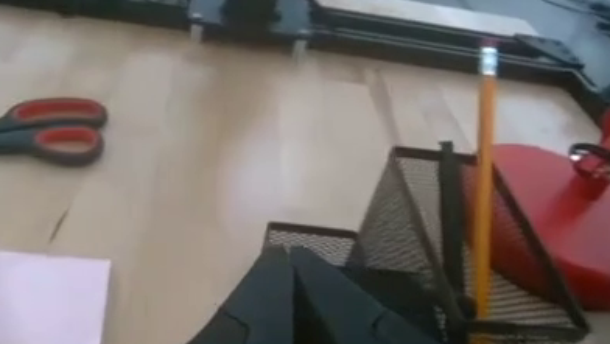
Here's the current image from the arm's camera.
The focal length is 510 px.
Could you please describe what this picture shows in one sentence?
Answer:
A dark gripper is over a light wooden table with a black mesh organizer holding a yellow-orange pencil, a pair of scissors, a pale sheet of paper and a round red object.
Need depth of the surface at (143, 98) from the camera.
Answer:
411 millimeters
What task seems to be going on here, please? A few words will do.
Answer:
Putting a pencil in a mesh organizer, or taking it out
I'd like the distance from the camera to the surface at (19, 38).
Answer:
439 millimeters
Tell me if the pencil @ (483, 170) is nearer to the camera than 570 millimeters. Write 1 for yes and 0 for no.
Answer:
1
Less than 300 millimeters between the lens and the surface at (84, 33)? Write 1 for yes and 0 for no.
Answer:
0
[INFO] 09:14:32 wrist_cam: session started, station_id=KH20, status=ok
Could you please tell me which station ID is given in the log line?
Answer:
The station ID is KH20.
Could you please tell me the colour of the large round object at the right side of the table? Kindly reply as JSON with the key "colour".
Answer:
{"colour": "red"}
